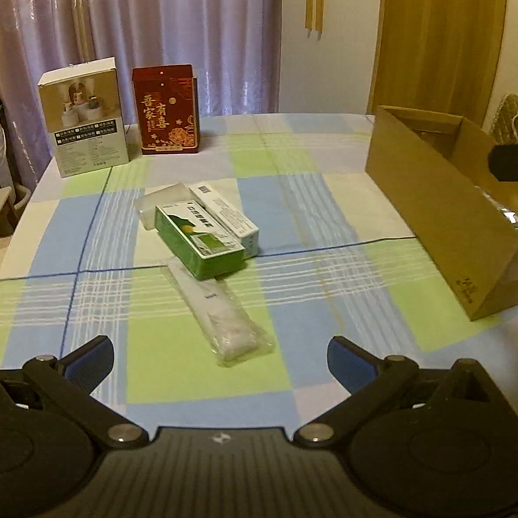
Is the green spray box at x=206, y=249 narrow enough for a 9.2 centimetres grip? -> Yes.
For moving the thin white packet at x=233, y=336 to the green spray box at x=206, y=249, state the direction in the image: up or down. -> Up.
